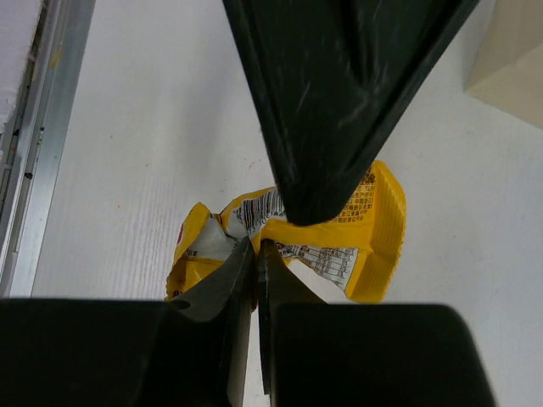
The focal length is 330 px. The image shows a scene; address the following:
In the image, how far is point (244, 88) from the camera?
0.951 feet

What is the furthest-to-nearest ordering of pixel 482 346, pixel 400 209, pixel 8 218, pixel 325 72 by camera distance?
pixel 482 346, pixel 8 218, pixel 400 209, pixel 325 72

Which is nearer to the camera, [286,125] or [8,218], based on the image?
[286,125]

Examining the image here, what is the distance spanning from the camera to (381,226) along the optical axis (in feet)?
0.446

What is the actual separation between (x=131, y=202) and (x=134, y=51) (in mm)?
131

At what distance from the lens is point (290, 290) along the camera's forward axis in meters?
0.087

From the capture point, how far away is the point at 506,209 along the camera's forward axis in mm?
301

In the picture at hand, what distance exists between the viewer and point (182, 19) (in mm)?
291

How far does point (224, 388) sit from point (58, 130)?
0.924 ft

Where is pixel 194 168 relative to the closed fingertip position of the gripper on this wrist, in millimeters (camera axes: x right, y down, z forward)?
(-58, -50, 130)

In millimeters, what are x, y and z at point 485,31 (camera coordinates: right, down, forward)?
(205, -170, 315)

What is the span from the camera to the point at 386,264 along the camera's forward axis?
13.8 cm

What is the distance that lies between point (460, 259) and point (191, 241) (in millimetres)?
258

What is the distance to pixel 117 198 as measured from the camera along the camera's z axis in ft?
0.888

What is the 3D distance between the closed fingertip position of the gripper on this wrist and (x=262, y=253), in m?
0.030

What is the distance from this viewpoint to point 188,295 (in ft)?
0.273

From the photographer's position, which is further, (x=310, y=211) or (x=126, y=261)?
(x=126, y=261)

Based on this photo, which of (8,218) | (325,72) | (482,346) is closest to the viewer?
(325,72)

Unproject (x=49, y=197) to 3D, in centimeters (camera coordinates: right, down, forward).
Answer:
(-18.0, -0.9, 26.6)

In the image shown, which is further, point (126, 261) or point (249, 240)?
point (126, 261)

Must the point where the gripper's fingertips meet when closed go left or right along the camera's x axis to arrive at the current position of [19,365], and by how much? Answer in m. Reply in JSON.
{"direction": "left", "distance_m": 0.017}

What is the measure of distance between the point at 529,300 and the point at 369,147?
318 mm

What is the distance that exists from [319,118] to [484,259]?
11.53 inches

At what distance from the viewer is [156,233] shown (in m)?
0.271

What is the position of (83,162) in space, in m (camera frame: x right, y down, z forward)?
(-0.155, -0.038, 0.271)

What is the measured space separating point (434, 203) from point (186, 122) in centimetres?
23.0

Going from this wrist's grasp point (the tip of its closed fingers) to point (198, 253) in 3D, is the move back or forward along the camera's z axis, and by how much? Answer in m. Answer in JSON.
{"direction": "back", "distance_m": 0.019}
